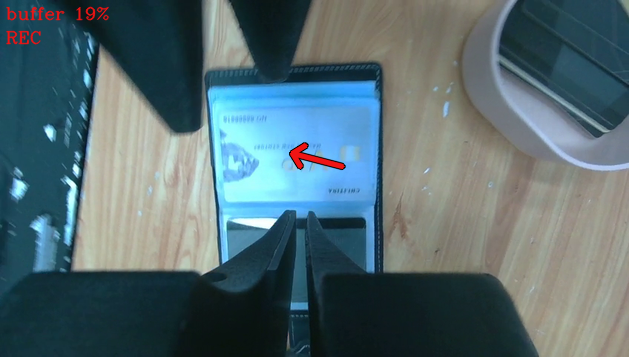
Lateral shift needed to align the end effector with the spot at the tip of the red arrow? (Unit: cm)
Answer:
0.5 to the left
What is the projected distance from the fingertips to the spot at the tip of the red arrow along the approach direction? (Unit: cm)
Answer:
5.0
